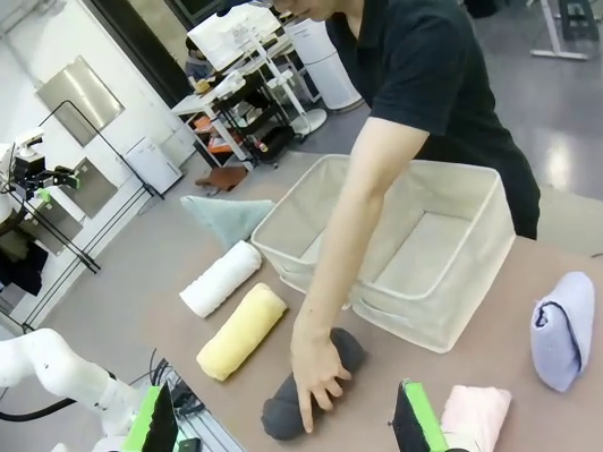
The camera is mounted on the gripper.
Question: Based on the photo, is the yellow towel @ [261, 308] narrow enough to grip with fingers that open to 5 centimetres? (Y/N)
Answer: N.

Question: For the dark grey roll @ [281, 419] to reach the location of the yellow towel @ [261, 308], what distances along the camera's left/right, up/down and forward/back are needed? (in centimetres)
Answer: 3.8 centimetres to the left; 16.4 centimetres up; 19.8 centimetres forward.

